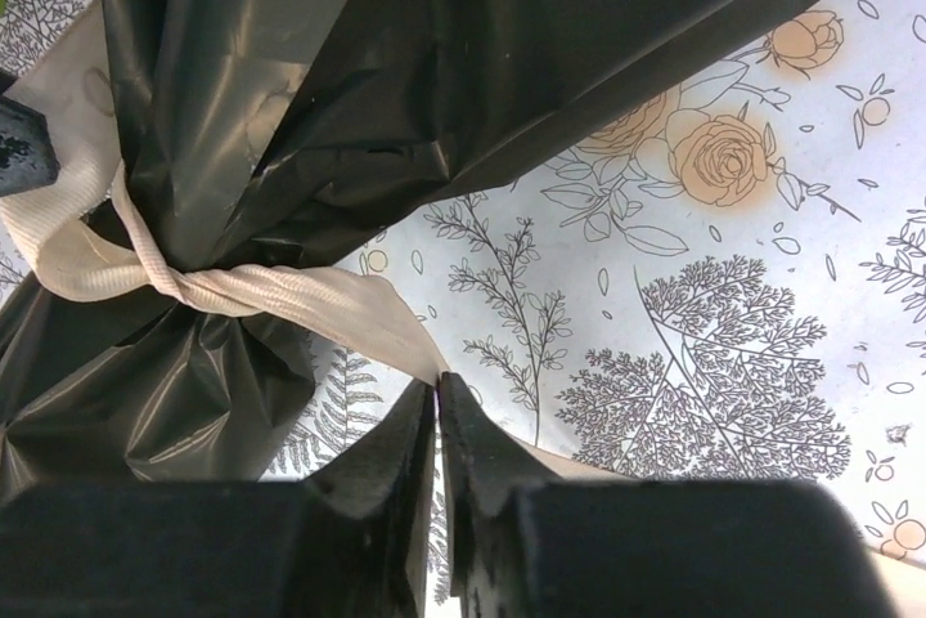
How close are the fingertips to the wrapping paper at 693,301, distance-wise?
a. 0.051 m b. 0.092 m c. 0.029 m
b
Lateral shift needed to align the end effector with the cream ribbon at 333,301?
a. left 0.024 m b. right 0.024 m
a
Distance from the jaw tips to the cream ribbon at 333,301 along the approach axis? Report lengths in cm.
0.6 cm
